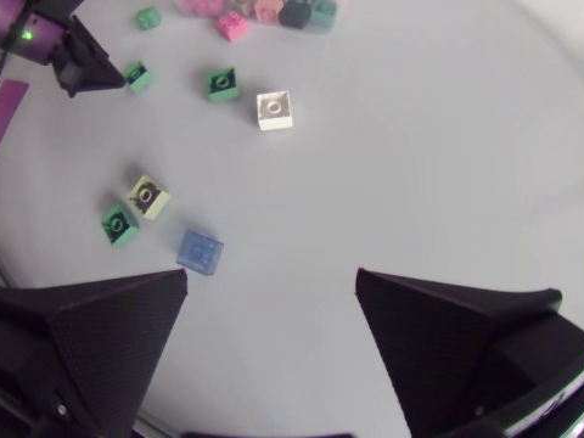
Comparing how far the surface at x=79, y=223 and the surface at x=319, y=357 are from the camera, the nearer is the surface at x=319, y=357.
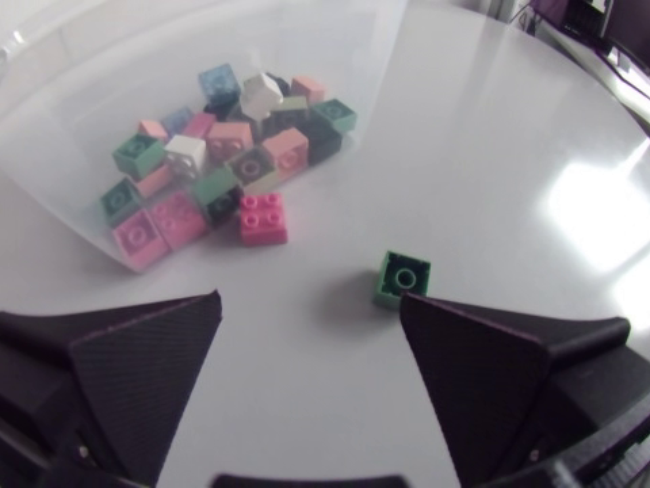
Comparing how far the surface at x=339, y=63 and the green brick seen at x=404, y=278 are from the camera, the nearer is the surface at x=339, y=63.
